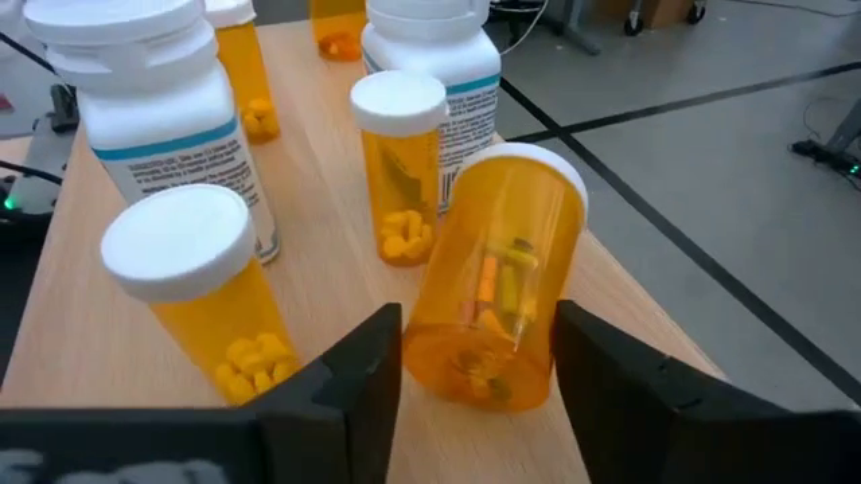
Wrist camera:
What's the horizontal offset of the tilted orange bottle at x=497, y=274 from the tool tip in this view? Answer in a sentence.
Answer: It's 0.004 metres right.
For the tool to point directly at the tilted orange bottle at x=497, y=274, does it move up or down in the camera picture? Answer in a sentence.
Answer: Go up to aim at the tilted orange bottle at x=497, y=274.
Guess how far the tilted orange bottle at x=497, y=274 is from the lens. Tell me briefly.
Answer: 0.096 metres, roughly.
